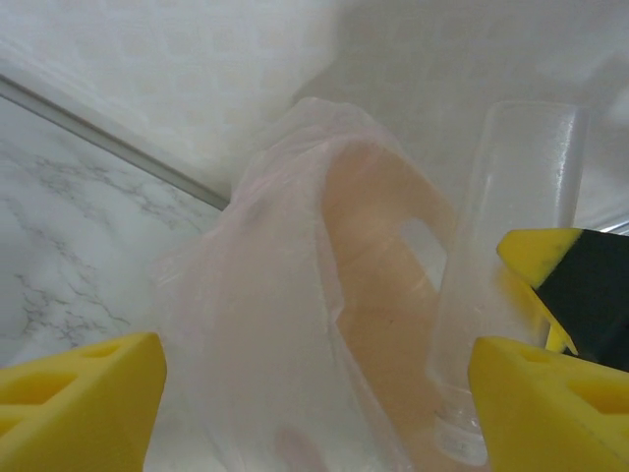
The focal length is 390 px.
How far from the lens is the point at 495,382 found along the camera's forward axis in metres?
0.083

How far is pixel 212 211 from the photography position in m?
0.546

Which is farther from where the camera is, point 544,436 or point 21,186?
point 21,186

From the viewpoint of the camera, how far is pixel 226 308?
17.6cm

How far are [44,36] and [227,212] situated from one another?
0.340m

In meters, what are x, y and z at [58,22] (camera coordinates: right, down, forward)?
(-0.252, -0.210, 0.377)

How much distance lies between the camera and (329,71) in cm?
42.9

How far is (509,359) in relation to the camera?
78 millimetres

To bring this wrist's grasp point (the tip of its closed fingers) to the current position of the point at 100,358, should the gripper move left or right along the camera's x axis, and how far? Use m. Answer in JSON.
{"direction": "left", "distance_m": 0.044}

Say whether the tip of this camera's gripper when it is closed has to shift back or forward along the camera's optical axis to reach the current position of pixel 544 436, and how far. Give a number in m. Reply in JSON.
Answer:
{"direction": "back", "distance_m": 0.029}

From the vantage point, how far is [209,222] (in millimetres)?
535

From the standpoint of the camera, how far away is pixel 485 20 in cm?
38.8

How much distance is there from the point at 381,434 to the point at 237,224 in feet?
0.386

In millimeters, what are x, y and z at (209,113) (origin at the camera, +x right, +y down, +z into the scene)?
(-127, -148, 470)

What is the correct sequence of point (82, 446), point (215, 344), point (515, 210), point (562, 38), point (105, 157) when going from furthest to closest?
point (105, 157) > point (562, 38) > point (515, 210) > point (215, 344) > point (82, 446)

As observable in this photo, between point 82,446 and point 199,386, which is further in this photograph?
point 199,386

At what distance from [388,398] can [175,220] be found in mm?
328

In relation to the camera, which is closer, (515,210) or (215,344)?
(215,344)

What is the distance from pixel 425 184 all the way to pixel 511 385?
26.1 cm

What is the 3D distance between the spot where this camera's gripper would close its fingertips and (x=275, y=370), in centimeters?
6.9

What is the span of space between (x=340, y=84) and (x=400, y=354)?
0.993ft

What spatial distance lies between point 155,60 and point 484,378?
445 mm

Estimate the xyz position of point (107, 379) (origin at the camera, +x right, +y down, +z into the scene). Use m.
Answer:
(-0.038, 0.027, 0.071)

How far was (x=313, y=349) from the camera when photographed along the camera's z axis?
0.146 meters

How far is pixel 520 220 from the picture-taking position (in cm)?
23.7

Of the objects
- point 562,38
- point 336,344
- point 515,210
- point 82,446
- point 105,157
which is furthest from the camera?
point 105,157

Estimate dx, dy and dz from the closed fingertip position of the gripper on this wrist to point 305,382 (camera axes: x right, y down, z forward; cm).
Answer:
(-0.4, 2.7, 5.2)
